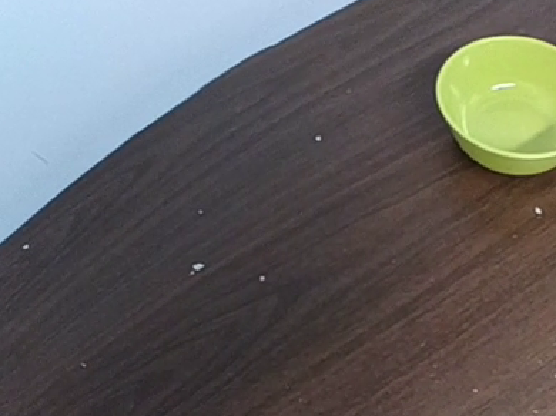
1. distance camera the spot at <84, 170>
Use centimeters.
47.2
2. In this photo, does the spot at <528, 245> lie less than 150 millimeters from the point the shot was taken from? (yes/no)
no
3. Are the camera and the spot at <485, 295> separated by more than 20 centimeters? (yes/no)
yes
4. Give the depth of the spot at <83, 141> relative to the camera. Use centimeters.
45.0
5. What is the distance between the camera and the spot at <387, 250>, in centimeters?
31.9
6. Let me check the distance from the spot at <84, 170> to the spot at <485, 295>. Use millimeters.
395
